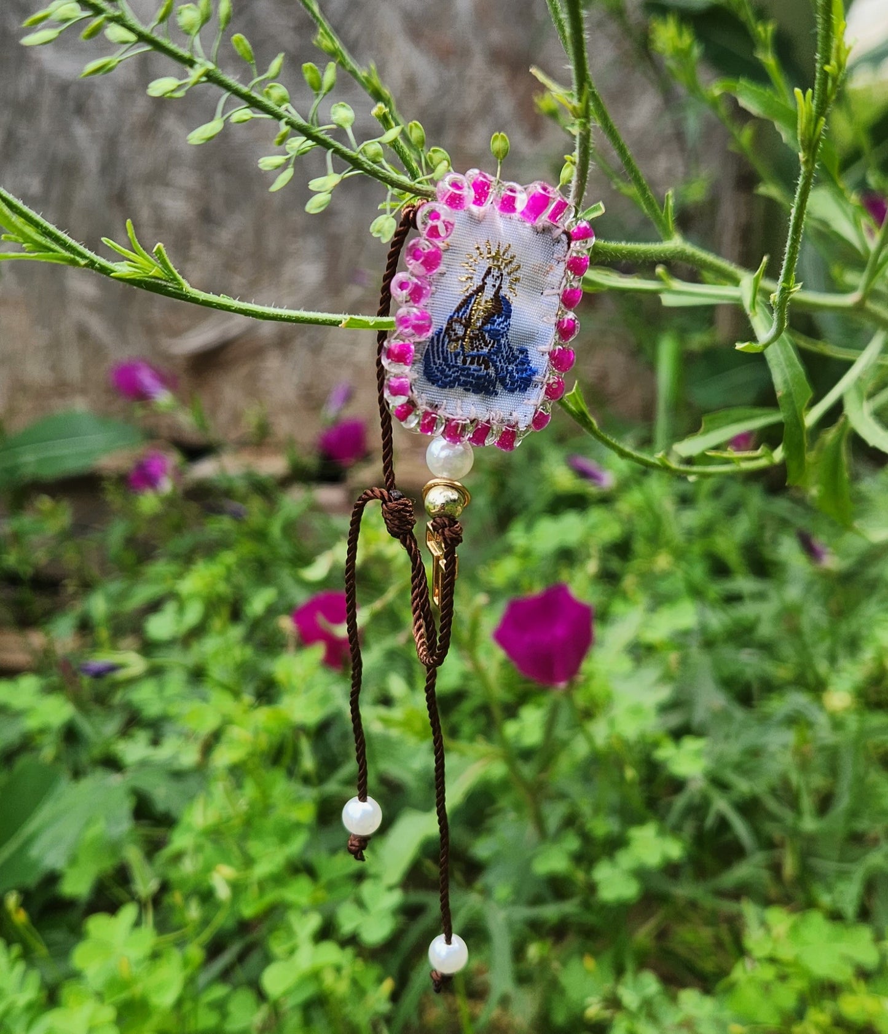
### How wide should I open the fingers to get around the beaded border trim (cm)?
2.7

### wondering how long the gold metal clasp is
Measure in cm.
2.0

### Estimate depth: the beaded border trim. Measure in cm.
17.2

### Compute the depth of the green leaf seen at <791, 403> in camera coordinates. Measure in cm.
18.7

